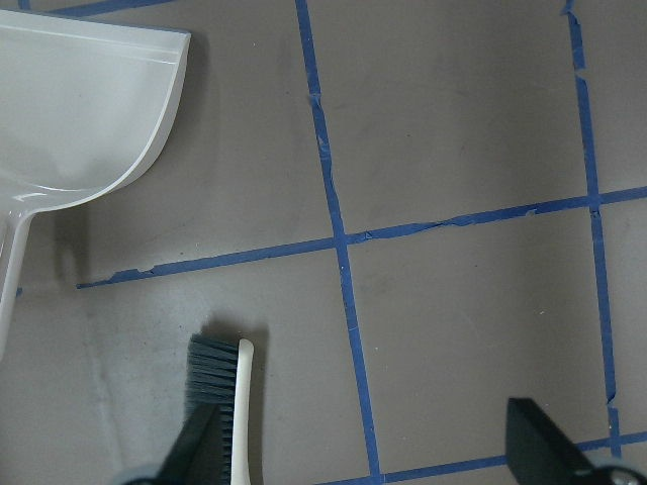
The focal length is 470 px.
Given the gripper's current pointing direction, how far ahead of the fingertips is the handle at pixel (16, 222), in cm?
23.4 centimetres

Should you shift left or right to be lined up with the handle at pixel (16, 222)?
Left

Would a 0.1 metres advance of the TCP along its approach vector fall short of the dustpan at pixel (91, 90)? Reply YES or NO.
YES

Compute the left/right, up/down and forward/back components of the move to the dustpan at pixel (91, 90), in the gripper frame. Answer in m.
Left: 0.223 metres, up: 0.164 metres, forward: 0.279 metres

